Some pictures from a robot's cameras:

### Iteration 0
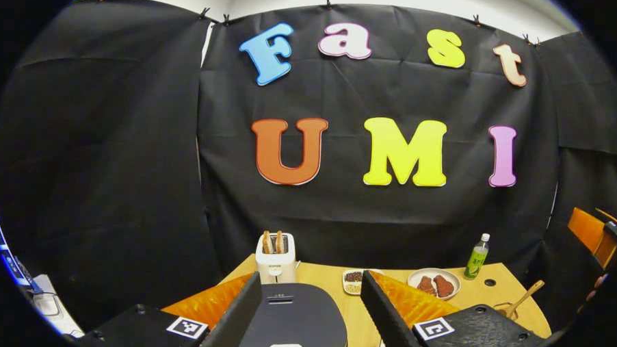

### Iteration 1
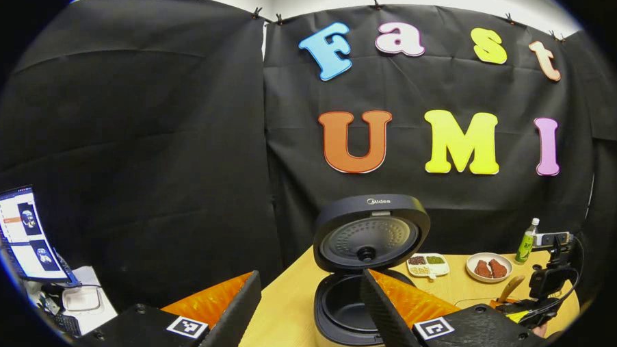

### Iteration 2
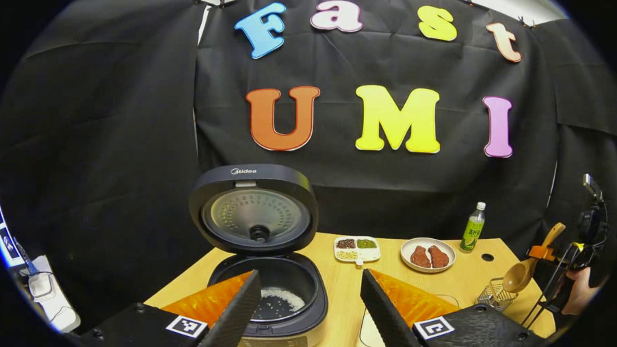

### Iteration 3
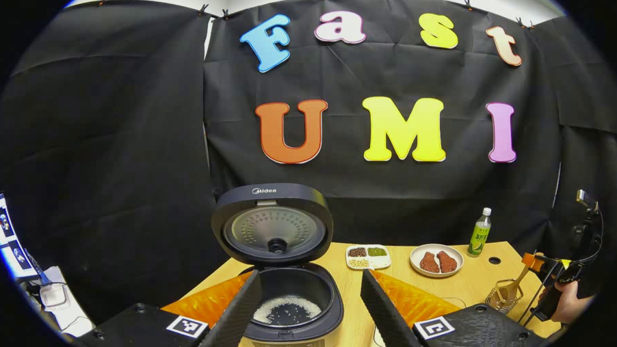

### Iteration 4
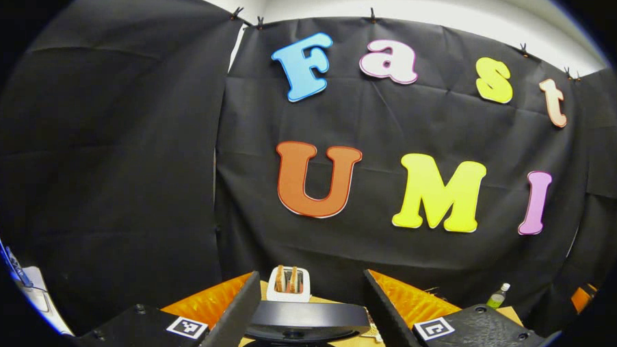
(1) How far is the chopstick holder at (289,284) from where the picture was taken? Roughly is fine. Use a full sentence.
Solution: As far as I can tell, the chopstick holder at (289,284) is 51 cm from the camera.
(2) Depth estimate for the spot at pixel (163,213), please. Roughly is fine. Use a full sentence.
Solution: The spot at pixel (163,213) appears at a camera distance of 67 cm.
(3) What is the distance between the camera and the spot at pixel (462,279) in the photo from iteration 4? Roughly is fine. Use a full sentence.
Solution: The distance from the camera to the spot at pixel (462,279) in the photo from iteration 4 comes out to 57 cm.
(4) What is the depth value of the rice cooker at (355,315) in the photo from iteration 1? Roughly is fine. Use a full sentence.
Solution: The distance between the lens and the rice cooker at (355,315) in the photo from iteration 1 is 38 cm.
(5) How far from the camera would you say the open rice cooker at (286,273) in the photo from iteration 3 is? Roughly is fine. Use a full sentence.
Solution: Looking through the camera, the open rice cooker at (286,273) in the photo from iteration 3 is about 43 cm away.
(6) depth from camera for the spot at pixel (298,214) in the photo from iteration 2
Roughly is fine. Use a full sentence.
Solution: The camera is separated from the spot at pixel (298,214) in the photo from iteration 2 by 37 cm.
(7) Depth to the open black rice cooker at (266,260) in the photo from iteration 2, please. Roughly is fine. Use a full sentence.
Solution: The open black rice cooker at (266,260) in the photo from iteration 2 appears at a camera distance of 41 cm.
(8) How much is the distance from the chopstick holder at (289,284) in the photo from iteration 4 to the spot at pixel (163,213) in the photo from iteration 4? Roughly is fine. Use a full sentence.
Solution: The direct distance between the chopstick holder at (289,284) in the photo from iteration 4 and the spot at pixel (163,213) in the photo from iteration 4 works out to 54 cm.
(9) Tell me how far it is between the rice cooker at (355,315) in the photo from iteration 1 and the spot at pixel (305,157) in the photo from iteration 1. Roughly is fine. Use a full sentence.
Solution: The 3D distance between the rice cooker at (355,315) in the photo from iteration 1 and the spot at pixel (305,157) in the photo from iteration 1 comes to 76 cm.
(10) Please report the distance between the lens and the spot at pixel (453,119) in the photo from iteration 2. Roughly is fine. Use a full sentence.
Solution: From the lens, the spot at pixel (453,119) in the photo from iteration 2 is about 69 cm away.
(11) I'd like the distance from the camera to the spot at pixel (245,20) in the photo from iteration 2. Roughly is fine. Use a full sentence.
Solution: The distance from the camera to the spot at pixel (245,20) in the photo from iteration 2 is 80 cm.
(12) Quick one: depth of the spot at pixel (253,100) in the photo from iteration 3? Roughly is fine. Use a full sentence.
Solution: Measured from the camera, the spot at pixel (253,100) in the photo from iteration 3 is 93 cm away.
